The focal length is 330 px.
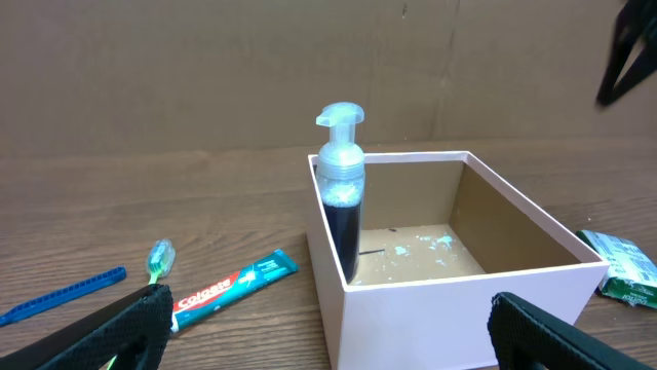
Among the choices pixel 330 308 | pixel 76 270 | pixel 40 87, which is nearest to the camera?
pixel 330 308

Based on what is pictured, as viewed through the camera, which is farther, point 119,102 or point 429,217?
point 119,102

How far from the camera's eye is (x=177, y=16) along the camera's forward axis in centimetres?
48.0

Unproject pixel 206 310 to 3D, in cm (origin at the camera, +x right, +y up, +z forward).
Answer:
(-10.3, -10.5, 27.9)

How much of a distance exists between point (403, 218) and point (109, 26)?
487 mm

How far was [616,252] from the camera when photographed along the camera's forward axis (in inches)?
13.84

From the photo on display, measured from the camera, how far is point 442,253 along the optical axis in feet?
1.241

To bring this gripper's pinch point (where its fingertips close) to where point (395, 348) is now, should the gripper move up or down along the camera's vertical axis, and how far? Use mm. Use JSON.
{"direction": "down", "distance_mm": 78}

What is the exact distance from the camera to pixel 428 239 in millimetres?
397

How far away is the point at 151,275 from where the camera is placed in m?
0.318

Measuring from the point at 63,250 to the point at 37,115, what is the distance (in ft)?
0.932

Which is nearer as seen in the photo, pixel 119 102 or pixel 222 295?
pixel 222 295

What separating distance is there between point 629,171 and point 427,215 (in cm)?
44.8

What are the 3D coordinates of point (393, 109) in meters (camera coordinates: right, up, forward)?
(0.122, 0.145, 0.633)

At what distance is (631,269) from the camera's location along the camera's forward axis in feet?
1.093

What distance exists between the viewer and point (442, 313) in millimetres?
215

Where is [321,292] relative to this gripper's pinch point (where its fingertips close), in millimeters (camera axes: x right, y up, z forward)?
(-5, -58, 193)

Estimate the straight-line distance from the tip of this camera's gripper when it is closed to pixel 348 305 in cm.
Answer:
11.0

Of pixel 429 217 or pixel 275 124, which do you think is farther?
pixel 275 124

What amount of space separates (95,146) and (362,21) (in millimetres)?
486

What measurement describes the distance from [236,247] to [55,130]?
15.53 inches

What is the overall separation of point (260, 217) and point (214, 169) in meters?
0.160

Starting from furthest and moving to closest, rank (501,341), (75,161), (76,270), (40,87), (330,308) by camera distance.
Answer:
(75,161) > (40,87) > (76,270) > (330,308) > (501,341)

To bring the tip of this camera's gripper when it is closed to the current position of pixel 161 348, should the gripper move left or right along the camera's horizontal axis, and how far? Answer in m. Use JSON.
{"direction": "left", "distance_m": 0.045}

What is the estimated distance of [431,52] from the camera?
591 millimetres

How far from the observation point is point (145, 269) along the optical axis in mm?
335

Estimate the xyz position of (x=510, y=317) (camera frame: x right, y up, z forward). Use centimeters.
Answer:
(4.7, -3.4, 8.5)
